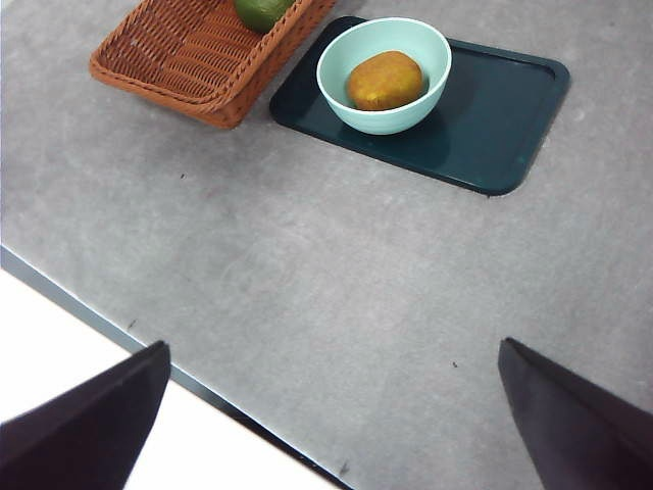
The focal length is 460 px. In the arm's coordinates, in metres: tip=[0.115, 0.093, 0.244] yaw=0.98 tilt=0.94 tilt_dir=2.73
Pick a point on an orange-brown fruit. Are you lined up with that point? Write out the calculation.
Orange-brown fruit: pixel (386, 81)
Where the gripper would land, going straight down: (413, 458)
Gap right in the image ≈ 0.006 m, after correcting for the viewing angle (in raw pixels, the point is left of the landing spot)
Gap up in the image ≈ 0.309 m
Image right, in the arm's axes = (cos(yaw), sin(yaw)) = (cos(0.98), sin(0.98)) = (0.557, 0.830)
Image up, in the arm's axes = (-sin(yaw), cos(yaw)) = (-0.830, 0.557)
Move = gap right × image right + gap up × image up = 0.006 × (0.557, 0.830) + 0.309 × (-0.830, 0.557) = (-0.253, 0.177) m
Target = tip + move = (0.115, 0.093) + (-0.253, 0.177) = (-0.138, 0.270) m
Length of the move = √((-0.253)² + 0.177²) = 0.309 m
Lined up (within 0.02 m)? 0.309 ≥ 0.02, so no
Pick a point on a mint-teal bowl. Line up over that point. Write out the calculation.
Mint-teal bowl: pixel (431, 50)
Where the gripper would land, going straight down: (413, 458)
Gap right in the image ≈ 0.049 m
Gap up in the image ≈ 0.336 m
Image right, in the arm's axes = (cos(yaw), sin(yaw)) = (cos(0.98), sin(0.98)) = (0.557, 0.830)
Image up, in the arm's axes = (-sin(yaw), cos(yaw)) = (-0.830, 0.557)
Move = gap right × image right + gap up × image up = 0.049 × (0.557, 0.830) + 0.336 × (-0.830, 0.557) = (-0.252, 0.228) m
Target = tip + move = (0.115, 0.093) + (-0.252, 0.228) = (-0.137, 0.321) m
Length of the move = √((-0.252)² + 0.228²) = 0.340 m
Already lined up (within 0.02 m)? 0.340 ≥ 0.02, so no
